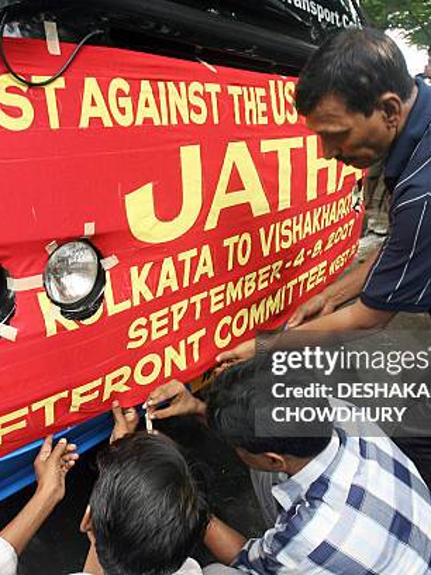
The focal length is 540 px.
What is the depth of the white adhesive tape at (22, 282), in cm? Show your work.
Edges: (8, 285), (42, 281)
True size ≈ 8.0 cm
Size in pixels = √((42 − 8)² + (285 − 281)²) = 34 px
Depth = focal length × true size ÷ size in pixels = 540 × 8.0 ÷ 34 = 127.1 cm
